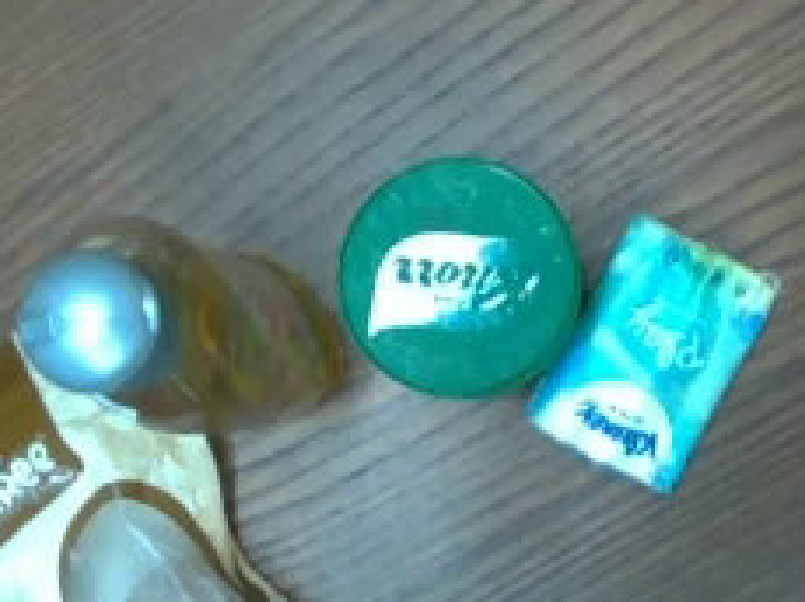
Measured from the camera, the green-lidded jar located at <463, 274> is thirty centimetres away.
Width-wise, the green-lidded jar located at <463, 274> comes in at six centimetres.
Relative to the camera, the teal wipes packet located at <624, 400> sits at a depth of thirty-five centimetres.
